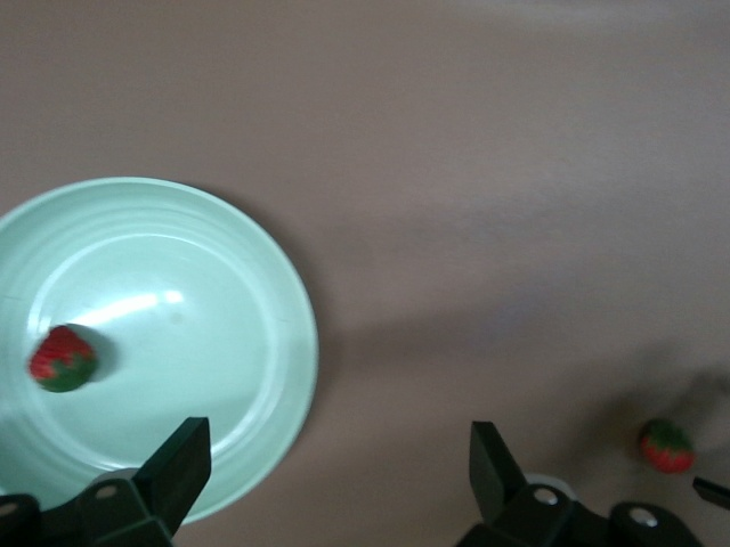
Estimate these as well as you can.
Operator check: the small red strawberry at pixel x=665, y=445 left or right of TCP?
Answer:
From what I can see, right.
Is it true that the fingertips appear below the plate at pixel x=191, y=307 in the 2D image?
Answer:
Yes.
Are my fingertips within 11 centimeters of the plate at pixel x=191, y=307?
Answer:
No
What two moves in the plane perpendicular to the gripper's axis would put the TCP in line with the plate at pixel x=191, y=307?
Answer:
Shift 9.7 centimeters left and 3.6 centimeters up.
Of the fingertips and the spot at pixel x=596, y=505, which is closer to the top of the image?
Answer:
The fingertips are closer to the top edge than the spot at pixel x=596, y=505.
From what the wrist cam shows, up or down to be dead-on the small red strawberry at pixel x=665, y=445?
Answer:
Go down.
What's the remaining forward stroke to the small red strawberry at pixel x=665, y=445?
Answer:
14.0 centimeters from the fingertips.
